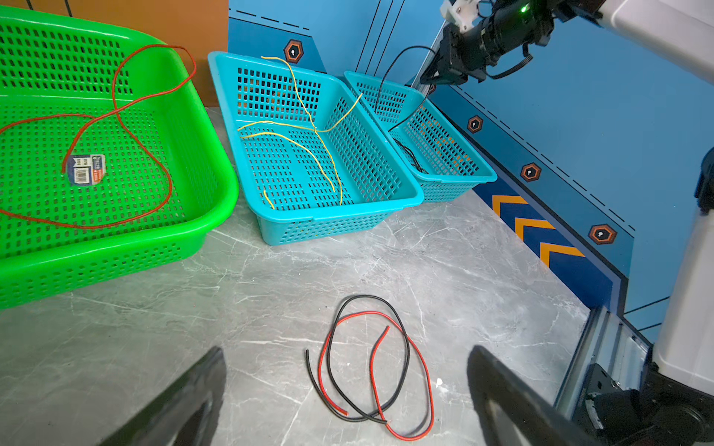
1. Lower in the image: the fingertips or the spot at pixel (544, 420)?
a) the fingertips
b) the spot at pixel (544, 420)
b
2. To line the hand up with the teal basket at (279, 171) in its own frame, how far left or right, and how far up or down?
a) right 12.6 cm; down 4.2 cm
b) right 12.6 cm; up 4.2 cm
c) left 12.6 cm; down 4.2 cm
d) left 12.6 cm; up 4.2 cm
c
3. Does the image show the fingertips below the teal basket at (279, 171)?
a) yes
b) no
a
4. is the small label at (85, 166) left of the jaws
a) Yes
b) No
a
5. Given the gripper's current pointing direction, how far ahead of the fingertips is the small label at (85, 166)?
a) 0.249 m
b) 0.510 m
a
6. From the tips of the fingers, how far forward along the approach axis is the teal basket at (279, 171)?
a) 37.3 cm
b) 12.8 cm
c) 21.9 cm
a
